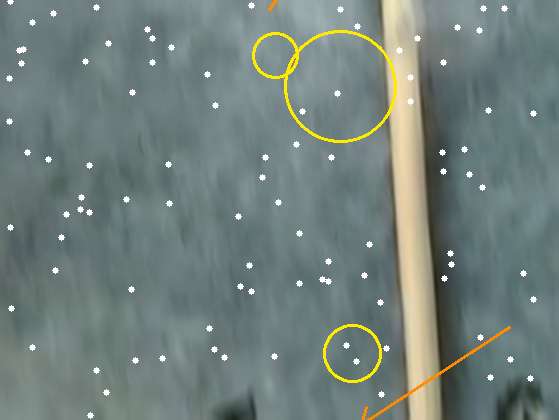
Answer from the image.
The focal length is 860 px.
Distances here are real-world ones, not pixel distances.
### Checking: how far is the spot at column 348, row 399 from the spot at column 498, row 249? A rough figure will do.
About 4 centimetres.

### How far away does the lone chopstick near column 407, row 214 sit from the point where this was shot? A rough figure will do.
About 15 centimetres.

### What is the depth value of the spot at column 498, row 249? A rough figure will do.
About 15 centimetres.

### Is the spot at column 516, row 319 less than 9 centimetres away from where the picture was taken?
No.

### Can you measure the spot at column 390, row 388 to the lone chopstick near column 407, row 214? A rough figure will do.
About 3 centimetres.

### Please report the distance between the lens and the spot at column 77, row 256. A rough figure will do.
About 17 centimetres.

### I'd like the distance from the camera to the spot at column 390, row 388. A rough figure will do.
About 15 centimetres.

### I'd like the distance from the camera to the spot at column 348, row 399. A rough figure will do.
About 15 centimetres.

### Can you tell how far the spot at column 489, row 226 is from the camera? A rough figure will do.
About 15 centimetres.

